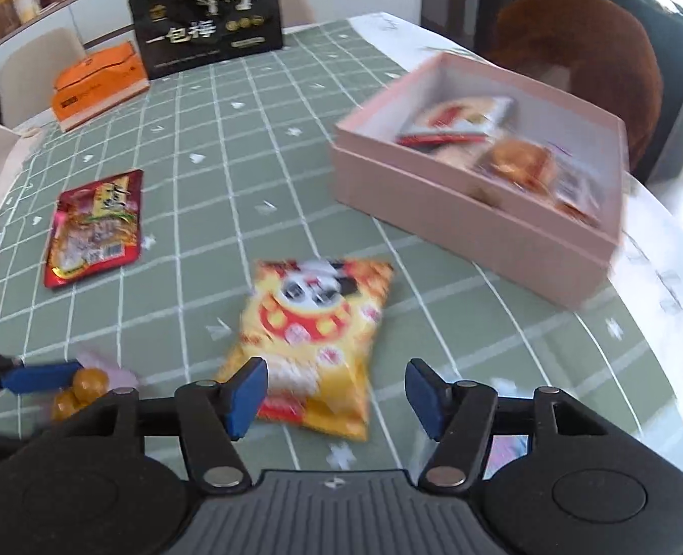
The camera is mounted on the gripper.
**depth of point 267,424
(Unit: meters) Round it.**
Maybe 0.19 m.

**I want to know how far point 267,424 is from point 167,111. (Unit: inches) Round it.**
~16 in

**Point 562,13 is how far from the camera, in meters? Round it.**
Somewhere near 0.66 m.

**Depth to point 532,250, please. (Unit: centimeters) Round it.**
It's about 21 cm away.

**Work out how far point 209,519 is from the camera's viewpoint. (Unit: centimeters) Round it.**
It's 4 cm away.

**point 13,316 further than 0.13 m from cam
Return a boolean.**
True

